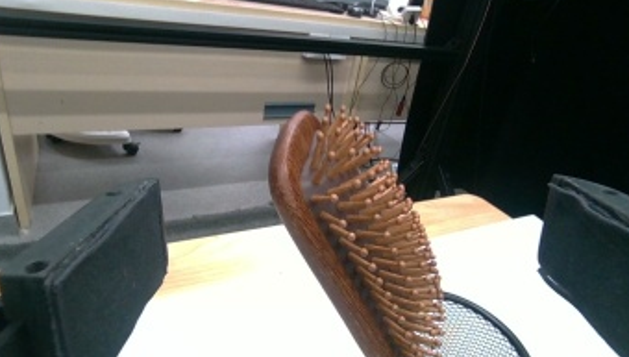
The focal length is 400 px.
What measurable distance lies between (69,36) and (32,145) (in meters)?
0.887

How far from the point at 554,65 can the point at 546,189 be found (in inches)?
15.92

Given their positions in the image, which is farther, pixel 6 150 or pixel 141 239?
pixel 6 150

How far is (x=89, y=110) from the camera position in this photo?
1214mm

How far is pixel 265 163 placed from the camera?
76.89 inches

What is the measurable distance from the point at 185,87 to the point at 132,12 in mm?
283

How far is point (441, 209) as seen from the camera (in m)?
0.589

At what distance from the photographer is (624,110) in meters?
1.117

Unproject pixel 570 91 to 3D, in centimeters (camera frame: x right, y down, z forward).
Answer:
(79.5, -27.0, 123.8)

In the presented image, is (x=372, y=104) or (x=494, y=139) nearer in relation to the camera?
(x=494, y=139)

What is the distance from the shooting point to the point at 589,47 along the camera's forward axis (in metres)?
1.168

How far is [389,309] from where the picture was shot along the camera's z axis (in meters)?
0.163

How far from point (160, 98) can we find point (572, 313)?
1234mm

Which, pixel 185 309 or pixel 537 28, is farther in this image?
pixel 537 28

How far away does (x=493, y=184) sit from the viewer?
4.999 ft

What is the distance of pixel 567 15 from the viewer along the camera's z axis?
3.964 ft

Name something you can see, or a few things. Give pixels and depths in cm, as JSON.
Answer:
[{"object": "hairbrush", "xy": [352, 243], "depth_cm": 15.1}]

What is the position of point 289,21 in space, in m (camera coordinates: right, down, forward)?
(-0.084, -0.526, 1.320)
